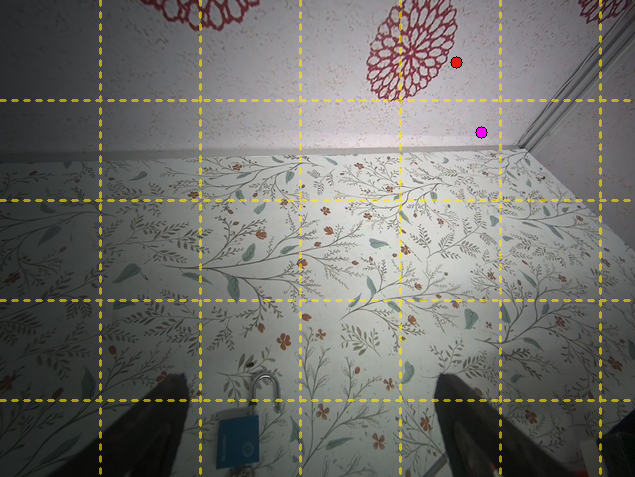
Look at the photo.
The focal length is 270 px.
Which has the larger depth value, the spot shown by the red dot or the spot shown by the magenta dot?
spot shown by the magenta dot
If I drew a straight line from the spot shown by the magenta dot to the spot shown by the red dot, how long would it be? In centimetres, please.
23.2
